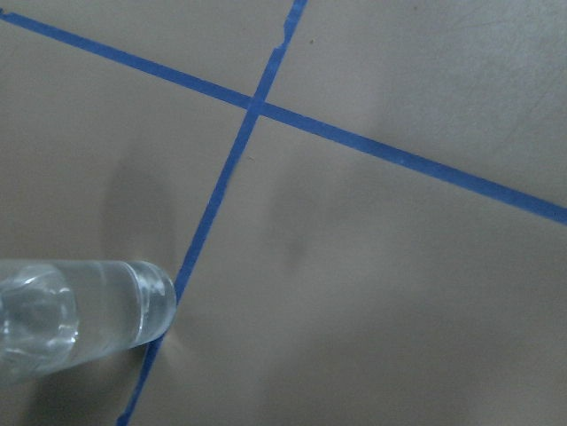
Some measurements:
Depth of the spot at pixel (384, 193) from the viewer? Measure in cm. 27.8
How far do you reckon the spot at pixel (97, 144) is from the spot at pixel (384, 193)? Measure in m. 0.231
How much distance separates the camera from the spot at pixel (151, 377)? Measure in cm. 30.4
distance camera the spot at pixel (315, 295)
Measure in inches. 11.1
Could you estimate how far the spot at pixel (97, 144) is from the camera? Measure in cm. 33.5
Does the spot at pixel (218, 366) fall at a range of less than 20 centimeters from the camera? no
